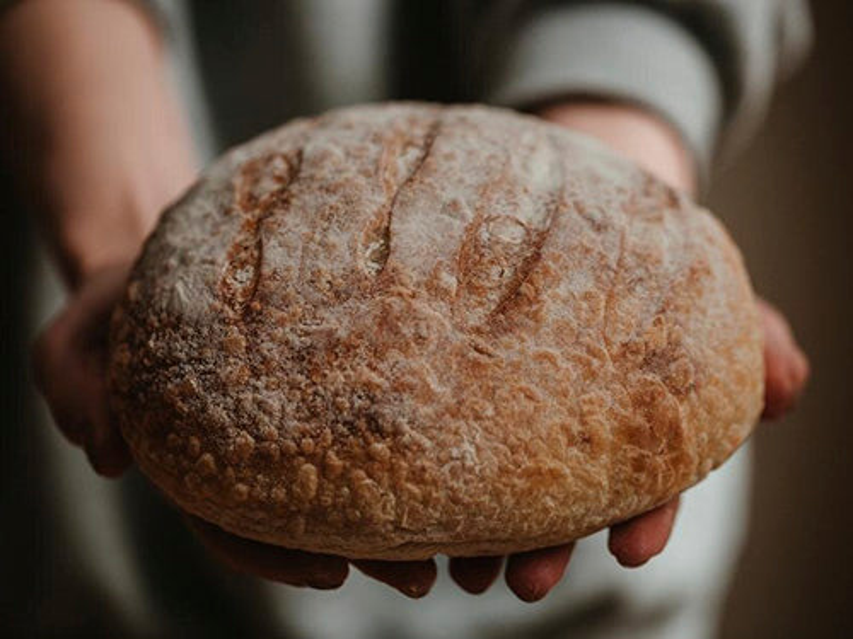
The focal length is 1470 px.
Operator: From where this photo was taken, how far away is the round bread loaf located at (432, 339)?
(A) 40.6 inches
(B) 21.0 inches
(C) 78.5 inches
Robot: (B) 21.0 inches
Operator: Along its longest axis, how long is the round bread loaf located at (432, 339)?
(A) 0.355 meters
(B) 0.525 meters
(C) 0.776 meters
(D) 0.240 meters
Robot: (D) 0.240 meters
